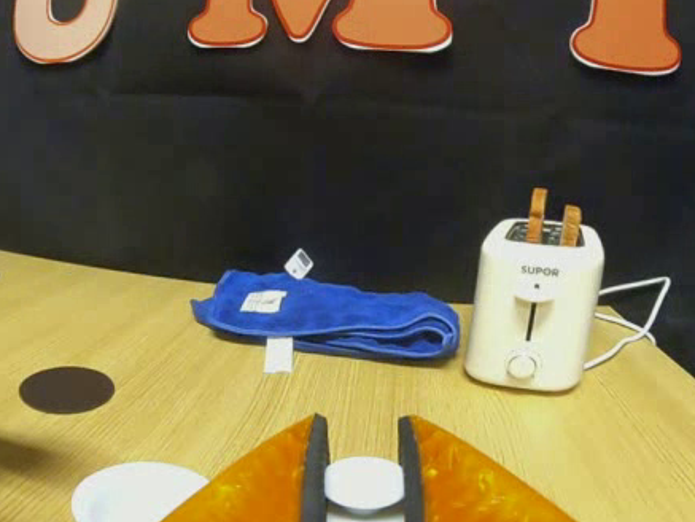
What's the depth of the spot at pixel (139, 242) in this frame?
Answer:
78.3 centimeters
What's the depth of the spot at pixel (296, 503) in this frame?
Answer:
11.1 centimeters
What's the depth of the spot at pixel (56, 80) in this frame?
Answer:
70.0 centimeters
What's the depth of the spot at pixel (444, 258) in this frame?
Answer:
69.5 centimeters
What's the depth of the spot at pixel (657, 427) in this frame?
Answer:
38.2 centimeters
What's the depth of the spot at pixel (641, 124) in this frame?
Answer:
55.2 centimeters
